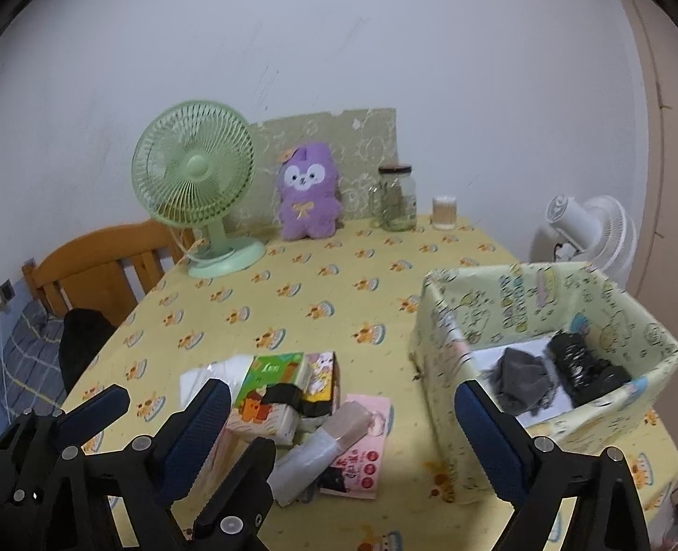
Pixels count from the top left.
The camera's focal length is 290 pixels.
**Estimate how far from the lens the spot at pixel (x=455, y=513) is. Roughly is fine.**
About 13 cm

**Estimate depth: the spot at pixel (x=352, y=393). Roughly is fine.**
About 24 cm

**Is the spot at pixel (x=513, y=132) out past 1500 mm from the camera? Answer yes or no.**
No

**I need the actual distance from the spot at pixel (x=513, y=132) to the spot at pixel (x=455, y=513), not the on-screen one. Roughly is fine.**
About 82 cm

